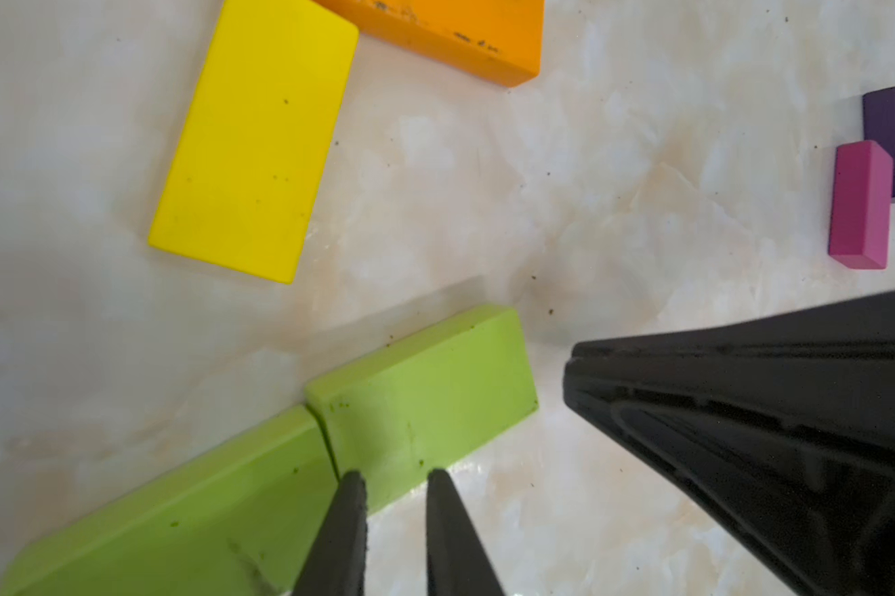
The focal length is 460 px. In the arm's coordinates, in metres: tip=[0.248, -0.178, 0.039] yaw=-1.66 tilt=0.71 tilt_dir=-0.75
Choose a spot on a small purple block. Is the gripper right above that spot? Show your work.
Small purple block: pixel (885, 105)
Where the gripper would land: (372, 473)
Error right in the picture ~ 0.323 m
Error up in the picture ~ 0.134 m
Picture right, in the arm's axes = (cos(yaw), sin(yaw)) = (cos(-1.66), sin(-1.66)) = (-0.089, -0.996)
Picture up, in the arm's axes = (-sin(yaw), cos(yaw)) = (0.996, -0.089)
Move = error right * picture right + error up * picture up = 0.323 * (-0.089, -0.996) + 0.134 * (0.996, -0.089) = (0.105, -0.334) m
New position = tip + move = (0.248, -0.178) + (0.105, -0.334) = (0.353, -0.512) m
Length of the move = sqrt(0.105**2 + (-0.334)**2) = 0.350 m
Lined up (within 0.02 m)? 0.350 >= 0.02, so no
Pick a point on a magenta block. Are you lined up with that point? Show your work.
Magenta block: pixel (862, 164)
Where the gripper would land: (372, 473)
Error right in the picture ~ 0.283 m
Error up in the picture ~ 0.098 m
Picture right, in the arm's axes = (cos(yaw), sin(yaw)) = (cos(-1.66), sin(-1.66)) = (-0.089, -0.996)
Picture up, in the arm's axes = (-sin(yaw), cos(yaw)) = (0.996, -0.089)
Move = error right * picture right + error up * picture up = 0.283 * (-0.089, -0.996) + 0.098 * (0.996, -0.089) = (0.072, -0.291) m
New position = tip + move = (0.248, -0.178) + (0.072, -0.291) = (0.320, -0.469) m
Length of the move = sqrt(0.072**2 + (-0.291)**2) = 0.300 m
Lined up (within 0.02 m)? 0.300 >= 0.02, so no
